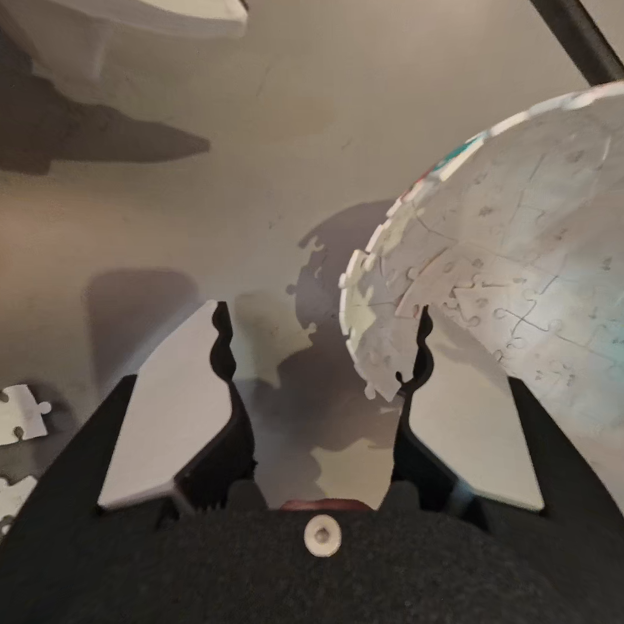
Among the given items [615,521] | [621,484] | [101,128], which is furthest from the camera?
[101,128]

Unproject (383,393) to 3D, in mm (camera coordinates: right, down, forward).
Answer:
(33, 37, 132)

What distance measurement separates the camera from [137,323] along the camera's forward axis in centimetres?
15.3

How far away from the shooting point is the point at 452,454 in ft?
0.206

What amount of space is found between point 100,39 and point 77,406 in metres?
0.147

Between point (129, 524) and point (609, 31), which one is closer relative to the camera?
point (129, 524)

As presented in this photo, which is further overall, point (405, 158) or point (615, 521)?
point (405, 158)

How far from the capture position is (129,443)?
0.223 feet

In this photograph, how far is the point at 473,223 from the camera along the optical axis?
12.5 centimetres

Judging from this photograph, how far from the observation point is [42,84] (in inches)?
5.82

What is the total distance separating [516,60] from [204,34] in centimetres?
16.8

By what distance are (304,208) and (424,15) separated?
4.51 inches

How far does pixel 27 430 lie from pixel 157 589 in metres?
0.156

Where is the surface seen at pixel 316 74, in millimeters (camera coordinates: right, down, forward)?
(3, -116, 155)

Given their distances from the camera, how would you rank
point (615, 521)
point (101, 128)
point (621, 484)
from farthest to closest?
point (101, 128), point (621, 484), point (615, 521)

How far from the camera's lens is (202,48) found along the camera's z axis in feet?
0.498

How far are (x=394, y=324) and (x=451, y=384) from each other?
0.190 ft

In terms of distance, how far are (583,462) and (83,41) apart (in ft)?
0.539

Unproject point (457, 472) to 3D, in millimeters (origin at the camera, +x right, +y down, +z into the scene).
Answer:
(31, 33, 59)

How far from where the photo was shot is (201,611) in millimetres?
40

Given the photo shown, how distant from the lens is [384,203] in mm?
159

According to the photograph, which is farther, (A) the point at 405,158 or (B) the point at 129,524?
(A) the point at 405,158

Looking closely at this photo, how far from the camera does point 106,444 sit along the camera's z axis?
2.67 inches
